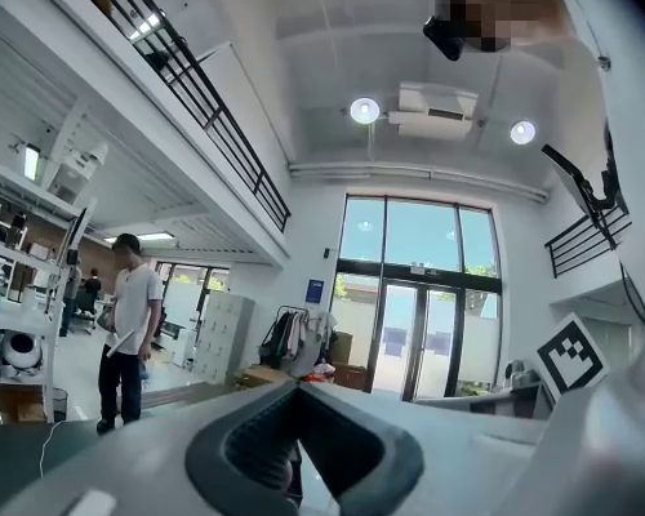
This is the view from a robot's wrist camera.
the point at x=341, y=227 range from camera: 4.07 metres
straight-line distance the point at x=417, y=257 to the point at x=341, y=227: 1.64 metres
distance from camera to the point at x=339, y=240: 3.99 metres
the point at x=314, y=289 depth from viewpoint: 3.60 metres
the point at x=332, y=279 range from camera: 3.64 metres
